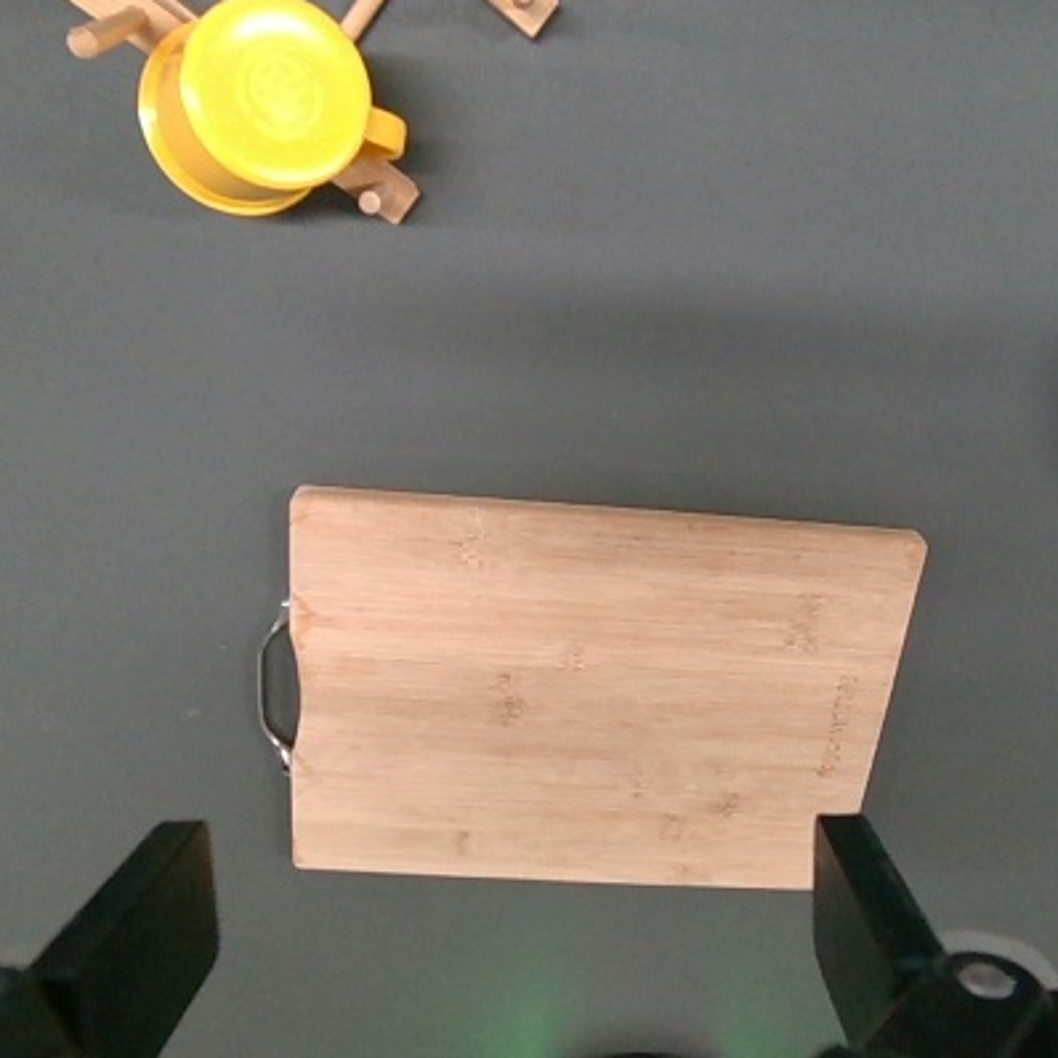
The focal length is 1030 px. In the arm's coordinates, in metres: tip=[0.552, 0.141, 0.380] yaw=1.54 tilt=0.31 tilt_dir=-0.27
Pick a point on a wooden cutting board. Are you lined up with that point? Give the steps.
Wooden cutting board: pixel (578, 695)
Going straight down, the gripper lands at: (617, 330)
Gap right in the image ≈ -0.021 m
Gap up in the image ≈ -0.195 m
Image right, in the arm's axes = (cos(yaw), sin(yaw)) = (cos(1.54), sin(1.54)) = (0.031, 1.000)
Image up, in the arm's axes = (-sin(yaw), cos(yaw)) = (-1.000, 0.031)
Move = gap right * image right + gap up * image up = -0.021 * (0.031, 1.000) + (-0.195) * (-1.000, 0.031) = (0.194, -0.027) m
Target = tip + move = (0.552, 0.141) + (0.194, -0.027) = (0.746, 0.114) m
Distance to move = sqrt(0.194^2 + (-0.027)^2) = 0.196 m
Lined up (within 0.02 m)? 0.196 >= 0.02, so no
